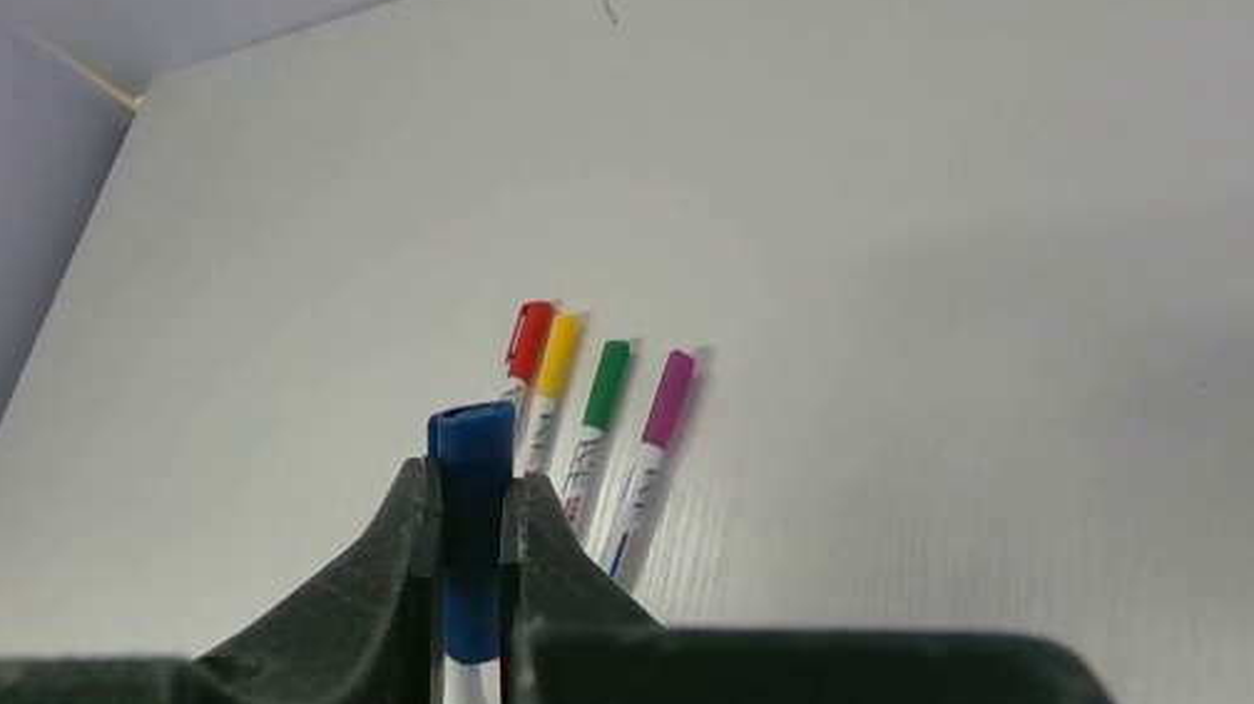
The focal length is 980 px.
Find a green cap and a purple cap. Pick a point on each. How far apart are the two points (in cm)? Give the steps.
Green cap: at (618, 352), depth ≈ 43.9 cm
Purple cap: at (678, 366), depth ≈ 41.3 cm
Gap in the image plane ≈ 2.4 cm
Depth gap = 43.9 - 41.3 = 2.6 cm
Distance = √(gap in the image plane² + depth gap²) = √(2.4² + 2.6²) = 3.5 cm
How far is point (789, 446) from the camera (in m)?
0.383
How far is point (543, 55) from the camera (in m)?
0.563
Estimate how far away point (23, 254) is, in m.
0.815
